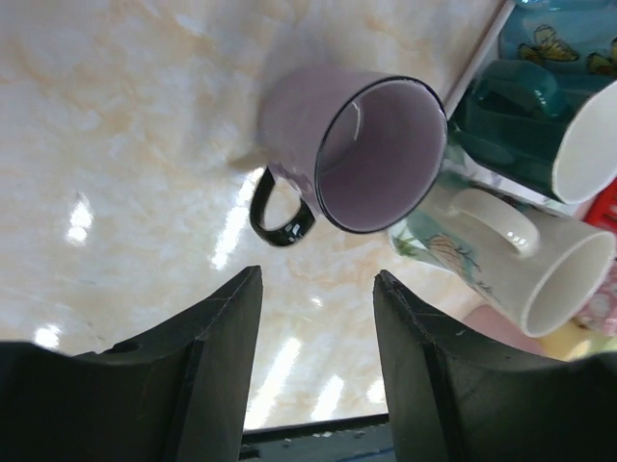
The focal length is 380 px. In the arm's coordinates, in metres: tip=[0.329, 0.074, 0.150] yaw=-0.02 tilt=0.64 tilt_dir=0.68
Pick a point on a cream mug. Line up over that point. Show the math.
Cream mug: pixel (536, 260)
Where the gripper would land: (217, 180)
Gap right in the image ≈ 0.167 m
Gap up in the image ≈ -0.045 m
Image right, in the arm's axes = (cos(yaw), sin(yaw)) = (cos(-0.02), sin(-0.02)) = (1.000, -0.020)
Image up, in the arm's axes = (-sin(yaw), cos(yaw)) = (0.020, 1.000)
Move = gap right × image right + gap up × image up = 0.167 × (1.000, -0.020) + (-0.045) × (0.020, 1.000) = (0.166, -0.048) m
Target = tip + move = (0.329, 0.074) + (0.166, -0.048) = (0.495, 0.026) m
Distance to move = √(0.166² + (-0.048)²) = 0.173 m
Lined up already (within 0.02 m)? 0.173 ≥ 0.02, so no
